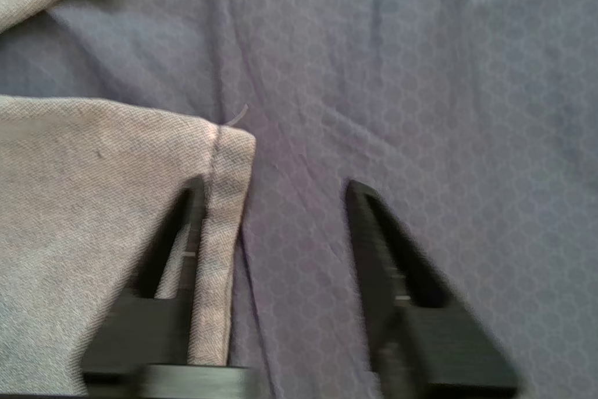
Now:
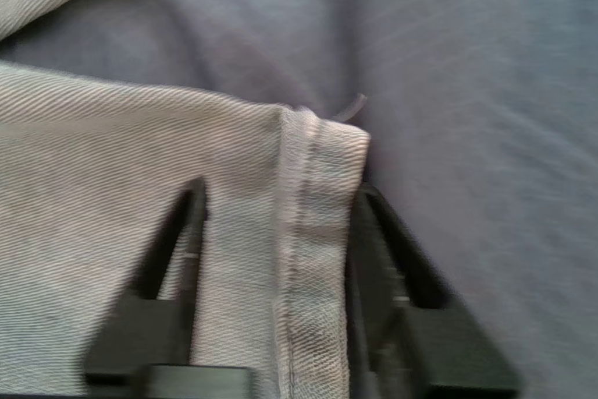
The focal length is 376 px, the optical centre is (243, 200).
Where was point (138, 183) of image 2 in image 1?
[50, 178]
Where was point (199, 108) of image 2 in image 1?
[94, 117]
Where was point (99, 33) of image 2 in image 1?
[21, 60]
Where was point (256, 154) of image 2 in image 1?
[140, 151]
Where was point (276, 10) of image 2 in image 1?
[159, 39]
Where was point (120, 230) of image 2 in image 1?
[37, 218]
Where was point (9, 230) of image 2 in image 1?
out of view
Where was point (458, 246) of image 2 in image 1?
[304, 216]
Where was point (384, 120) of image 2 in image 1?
[244, 121]
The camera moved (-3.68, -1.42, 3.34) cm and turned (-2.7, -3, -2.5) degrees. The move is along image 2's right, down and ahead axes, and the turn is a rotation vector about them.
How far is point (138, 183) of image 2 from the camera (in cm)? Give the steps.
In image 1: (50, 178)
Lens distortion: small
Without the rotation = (50, 178) rotated by (2.7, 3, 2.5) degrees = (75, 153)
Parallax in x = 75 - 138 = -63 px
Pixels from centre = 75 - 243 = -168 px
Depth = (focal length * move right - pixels from centre * move ahead) / parallax = (376 * (-3.68) - (-168) * 3.34) / (-63) = (-1383.68 - (-561.12)) / (-63) = -822.56 / (-63) = 13.1 cm
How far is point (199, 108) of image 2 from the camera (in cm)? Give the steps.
In image 1: (94, 117)
Lens distortion: small
Without the rotation = (94, 117) rotated by (2.7, 3, 2.5) degrees = (119, 94)
Parallax in x = 119 - 199 = -80 px
Pixels from centre = 119 - 243 = -124 px
Depth = (focal length * move right - pixels from centre * move ahead) / parallax = (376 * (-3.68) - (-124) * 3.34) / (-80) = (-1383.68 - (-414.16)) / (-80) = -969.52 / (-80) = 12.1 cm
